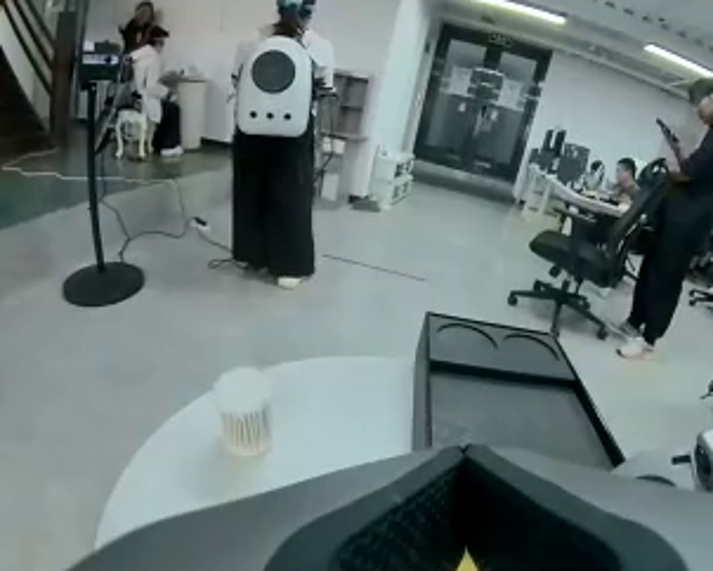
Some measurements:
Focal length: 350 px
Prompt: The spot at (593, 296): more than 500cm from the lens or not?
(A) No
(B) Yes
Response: (A) No

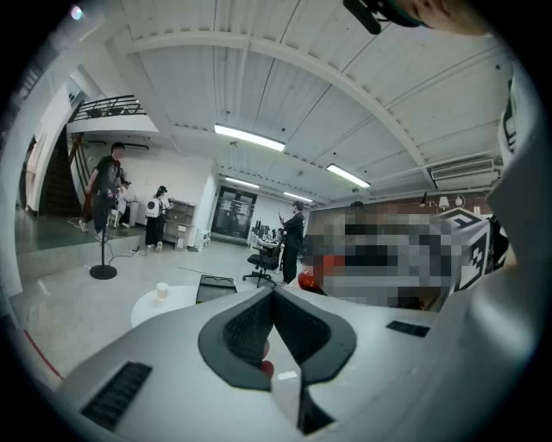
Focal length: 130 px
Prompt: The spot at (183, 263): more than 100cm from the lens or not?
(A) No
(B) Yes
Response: (B) Yes

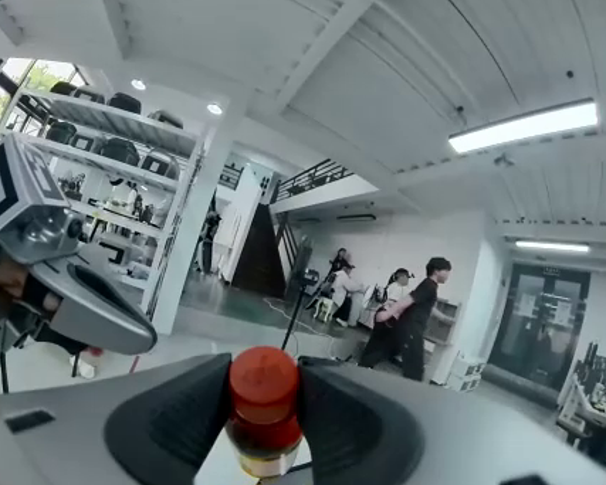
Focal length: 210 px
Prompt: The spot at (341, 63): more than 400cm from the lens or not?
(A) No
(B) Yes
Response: (A) No

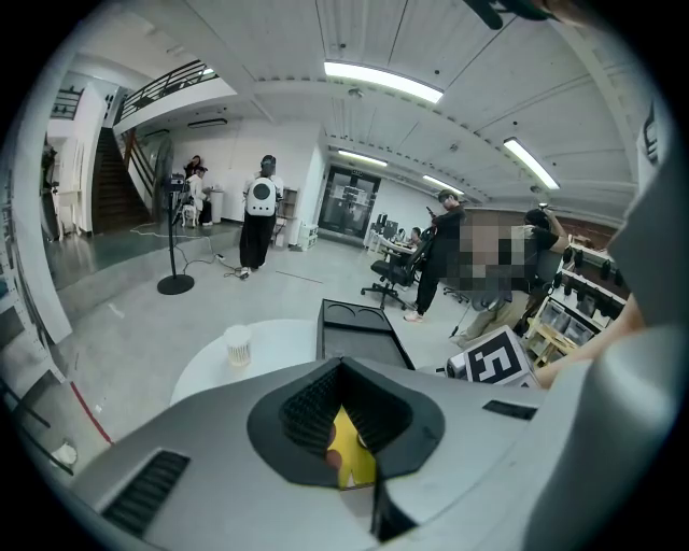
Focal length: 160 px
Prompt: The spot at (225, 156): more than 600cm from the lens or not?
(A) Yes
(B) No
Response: (B) No

